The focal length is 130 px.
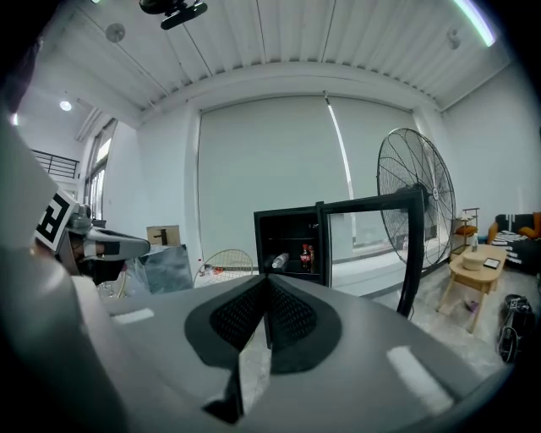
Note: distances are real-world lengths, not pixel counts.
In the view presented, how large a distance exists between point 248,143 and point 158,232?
55.35 inches

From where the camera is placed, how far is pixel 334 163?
125.4 cm

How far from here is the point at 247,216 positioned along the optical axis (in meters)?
1.354

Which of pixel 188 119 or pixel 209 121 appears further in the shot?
pixel 209 121

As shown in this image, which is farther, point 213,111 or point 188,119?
point 213,111

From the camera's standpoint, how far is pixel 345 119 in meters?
1.236

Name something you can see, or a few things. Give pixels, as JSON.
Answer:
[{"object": "clear bottle", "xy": [281, 260]}]

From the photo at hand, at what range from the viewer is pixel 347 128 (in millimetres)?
1233

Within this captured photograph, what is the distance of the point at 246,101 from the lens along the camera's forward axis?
1375 mm

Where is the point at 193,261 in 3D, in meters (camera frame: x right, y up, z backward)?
(-0.806, -0.546, -1.240)

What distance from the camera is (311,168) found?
1282 millimetres

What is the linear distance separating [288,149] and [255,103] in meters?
0.809

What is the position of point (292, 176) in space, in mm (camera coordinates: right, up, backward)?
(254, 373, -1304)

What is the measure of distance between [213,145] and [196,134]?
12.91 inches

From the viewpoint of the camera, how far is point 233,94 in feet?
4.210

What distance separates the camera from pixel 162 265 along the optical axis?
84.1cm

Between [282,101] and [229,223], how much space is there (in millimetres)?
1653
